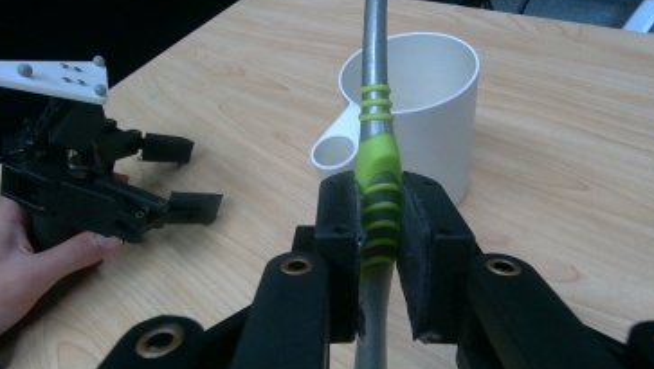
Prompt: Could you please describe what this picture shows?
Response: A black gripper holds a grey and green handle in front of a white cup-like container on a wooden-looking table, while a hand holds another black gripper on the left.

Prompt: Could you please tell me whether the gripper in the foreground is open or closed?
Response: The foreground gripper is closed around an object.

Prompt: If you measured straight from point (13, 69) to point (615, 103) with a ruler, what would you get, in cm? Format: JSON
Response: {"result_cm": 39.2}

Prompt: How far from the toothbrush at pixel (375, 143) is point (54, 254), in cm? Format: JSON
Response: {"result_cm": 25.8}

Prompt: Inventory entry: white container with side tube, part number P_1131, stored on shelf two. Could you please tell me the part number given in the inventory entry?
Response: The part number is P_1131.

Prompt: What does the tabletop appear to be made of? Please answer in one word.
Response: Wood

